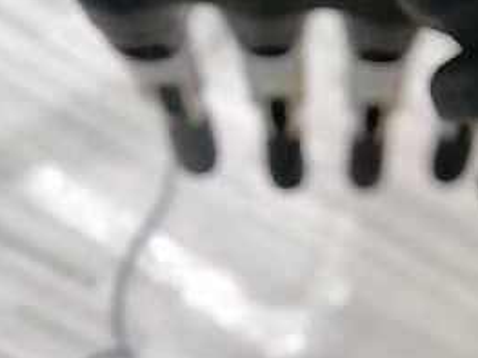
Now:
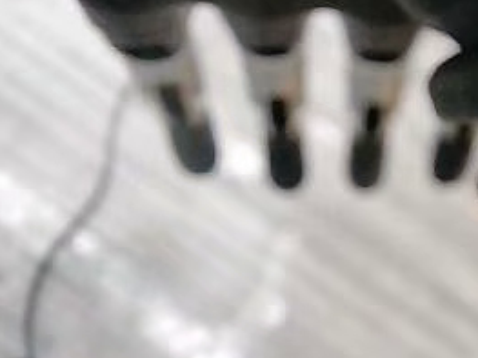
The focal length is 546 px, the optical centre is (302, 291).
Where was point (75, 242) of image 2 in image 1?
[150, 243]
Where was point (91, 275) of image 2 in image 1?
[169, 272]
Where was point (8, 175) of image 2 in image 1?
[83, 187]
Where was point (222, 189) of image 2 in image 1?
hidden
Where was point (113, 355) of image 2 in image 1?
[198, 344]
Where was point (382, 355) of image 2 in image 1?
[447, 323]
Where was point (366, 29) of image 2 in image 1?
on the gripper
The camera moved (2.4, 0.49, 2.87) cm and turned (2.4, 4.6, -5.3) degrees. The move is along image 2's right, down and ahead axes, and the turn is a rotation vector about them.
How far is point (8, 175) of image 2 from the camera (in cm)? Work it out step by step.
In image 1: (83, 187)
Lens distortion: small
Corrected for the turn = (83, 187) rotated by (-2.4, -4.6, 5.3) degrees = (42, 185)
Disparity in x = 42 - 8 = 34 px
Pixels from centre = 42 - 302 = -260 px
Depth = (focal length * move right - pixels from centre * move ahead) / disparity = (546 * 2.4 - (-260) * 2.87) / 34 = (1310.4 - (-746.2)) / 34 = 2056.6 / 34 = 60.5 cm
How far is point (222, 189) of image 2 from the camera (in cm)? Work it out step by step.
In image 1: hidden, so can't triangulate
Depth: about 71.4 cm
